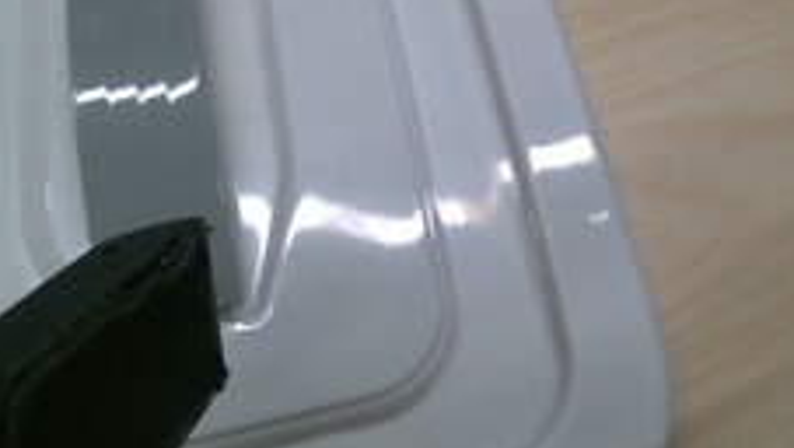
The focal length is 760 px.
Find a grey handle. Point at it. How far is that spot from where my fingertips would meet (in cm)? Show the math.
Where the fingertips would meet: at (575, 260), depth ≈ 11.4 cm
Grey handle: at (138, 54), depth ≈ 15.1 cm
Ahead = object depth − fingertip depth = 15.1 − 11.4 = 3.7 cm
Right of the fingertips ≈ -8.4 cm
Down from the fingertips ≈ -3.9 cm
Straight-line distance = √(ahead² + right² + down²) = √(3.7² + (-8.4)² + (-3.9)²) = 10.0 cm
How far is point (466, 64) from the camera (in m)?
0.17
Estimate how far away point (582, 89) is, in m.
0.17
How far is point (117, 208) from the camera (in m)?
0.14
